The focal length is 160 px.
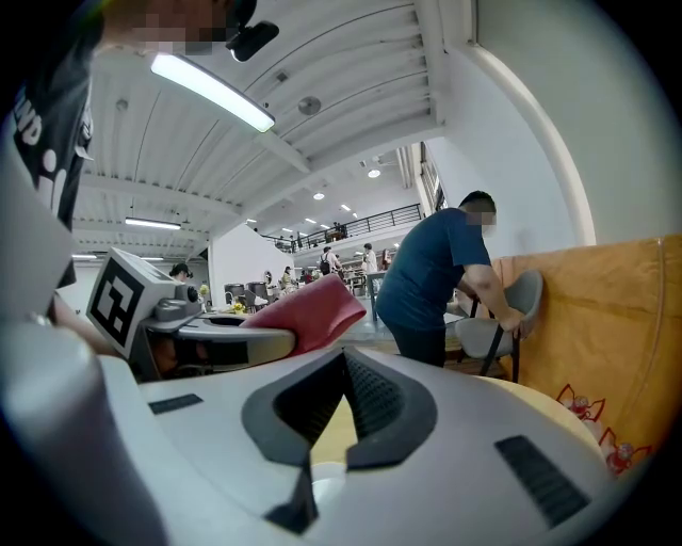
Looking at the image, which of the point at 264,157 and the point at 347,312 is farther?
the point at 264,157

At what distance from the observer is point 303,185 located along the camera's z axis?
8.001 feet

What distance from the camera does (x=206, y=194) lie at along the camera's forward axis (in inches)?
90.07

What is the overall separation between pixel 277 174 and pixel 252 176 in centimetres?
43.8

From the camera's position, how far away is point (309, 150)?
201.1 cm

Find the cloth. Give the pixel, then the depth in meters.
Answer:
[309, 309], 0.162 meters

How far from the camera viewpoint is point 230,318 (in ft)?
0.521

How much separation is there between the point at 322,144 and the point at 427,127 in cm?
143.3

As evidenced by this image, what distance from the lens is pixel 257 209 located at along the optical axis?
2.894m

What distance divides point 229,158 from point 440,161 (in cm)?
328.3

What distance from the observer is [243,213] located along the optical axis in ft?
9.922

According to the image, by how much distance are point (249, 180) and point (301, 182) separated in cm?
95.3

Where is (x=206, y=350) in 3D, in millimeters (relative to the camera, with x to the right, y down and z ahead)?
(-106, 65, 93)

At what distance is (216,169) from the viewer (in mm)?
1819

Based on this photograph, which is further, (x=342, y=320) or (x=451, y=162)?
(x=451, y=162)

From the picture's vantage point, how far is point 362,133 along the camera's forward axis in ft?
5.977

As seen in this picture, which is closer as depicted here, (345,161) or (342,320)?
(342,320)

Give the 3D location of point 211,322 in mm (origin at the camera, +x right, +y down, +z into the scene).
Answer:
(-139, 59, 136)
